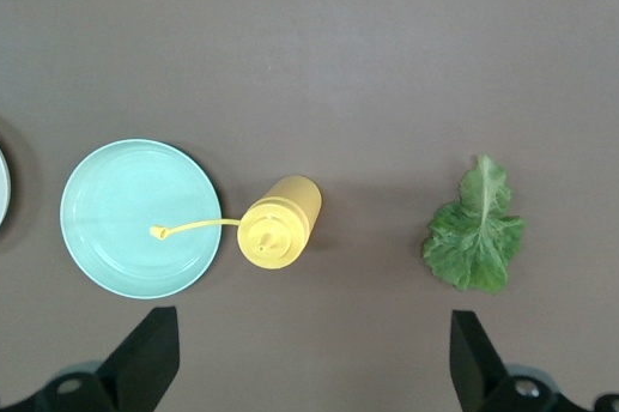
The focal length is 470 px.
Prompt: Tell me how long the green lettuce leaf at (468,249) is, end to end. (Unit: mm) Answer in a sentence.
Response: The longest measurement of the green lettuce leaf at (468,249) is around 158mm.

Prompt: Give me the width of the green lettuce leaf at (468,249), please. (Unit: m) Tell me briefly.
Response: The green lettuce leaf at (468,249) measures 0.106m across.

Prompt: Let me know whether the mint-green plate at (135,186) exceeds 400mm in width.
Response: no

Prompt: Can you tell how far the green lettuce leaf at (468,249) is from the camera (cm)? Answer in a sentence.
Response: Along the camera's viewing axis, the green lettuce leaf at (468,249) is 56.4cm out.

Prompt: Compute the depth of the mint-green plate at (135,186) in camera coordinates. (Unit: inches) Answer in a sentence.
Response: The mint-green plate at (135,186) appears at a camera distance of 22.6in.

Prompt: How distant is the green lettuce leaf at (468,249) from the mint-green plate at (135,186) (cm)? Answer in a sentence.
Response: Measured in 3D, the distance from the mint-green plate at (135,186) to the green lettuce leaf at (468,249) is 41.8cm.

